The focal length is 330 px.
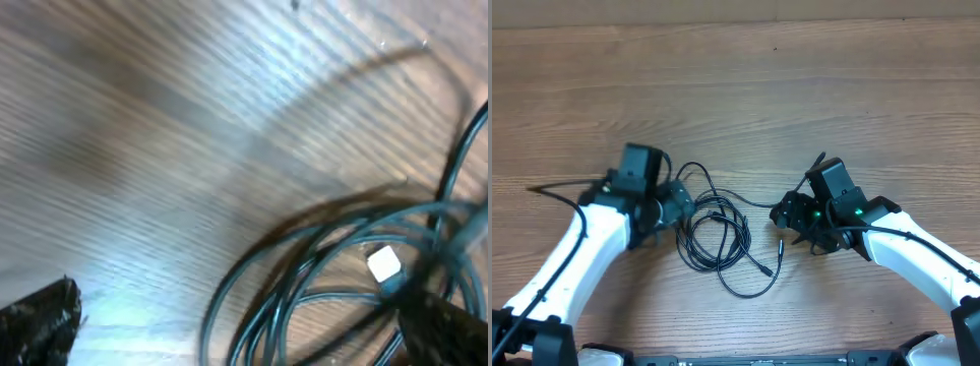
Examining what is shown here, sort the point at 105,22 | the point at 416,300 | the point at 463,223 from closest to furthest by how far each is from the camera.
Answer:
the point at 416,300, the point at 105,22, the point at 463,223

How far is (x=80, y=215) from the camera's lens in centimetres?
12.7

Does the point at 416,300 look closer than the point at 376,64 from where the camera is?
Yes

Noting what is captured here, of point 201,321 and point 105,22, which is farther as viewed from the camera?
point 201,321

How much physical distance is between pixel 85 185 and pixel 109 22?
0.193 feet

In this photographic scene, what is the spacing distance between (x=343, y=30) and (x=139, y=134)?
89 mm

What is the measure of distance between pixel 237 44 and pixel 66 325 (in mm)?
106

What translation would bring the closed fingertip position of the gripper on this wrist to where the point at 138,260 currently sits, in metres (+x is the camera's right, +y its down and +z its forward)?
(-0.043, -0.002, 0.042)

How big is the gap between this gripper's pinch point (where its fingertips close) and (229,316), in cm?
6.6

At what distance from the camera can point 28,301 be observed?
3.02 inches

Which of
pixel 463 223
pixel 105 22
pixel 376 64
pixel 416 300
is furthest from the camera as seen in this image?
pixel 463 223

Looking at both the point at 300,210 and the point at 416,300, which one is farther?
the point at 300,210

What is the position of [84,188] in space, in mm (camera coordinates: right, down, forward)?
(-60, 2, 125)

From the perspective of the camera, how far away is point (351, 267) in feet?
0.531

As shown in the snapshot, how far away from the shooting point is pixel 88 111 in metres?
0.117

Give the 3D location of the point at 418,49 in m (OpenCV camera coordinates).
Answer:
(0.073, -0.056, 0.137)

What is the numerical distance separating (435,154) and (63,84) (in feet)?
0.520

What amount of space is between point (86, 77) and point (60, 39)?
0.014m

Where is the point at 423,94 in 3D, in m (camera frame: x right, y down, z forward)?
(0.079, -0.039, 0.144)

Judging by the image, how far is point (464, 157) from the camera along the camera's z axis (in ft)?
0.517

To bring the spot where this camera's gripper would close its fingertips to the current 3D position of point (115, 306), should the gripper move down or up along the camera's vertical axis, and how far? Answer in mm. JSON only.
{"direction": "down", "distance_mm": 19}

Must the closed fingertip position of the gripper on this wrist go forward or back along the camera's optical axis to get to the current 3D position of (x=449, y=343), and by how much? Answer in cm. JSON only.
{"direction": "back", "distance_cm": 2.1}

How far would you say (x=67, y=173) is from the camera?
122mm

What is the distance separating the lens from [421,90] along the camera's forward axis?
143mm

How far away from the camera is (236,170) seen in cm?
13.5

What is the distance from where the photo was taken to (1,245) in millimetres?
124

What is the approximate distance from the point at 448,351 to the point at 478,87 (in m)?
0.125
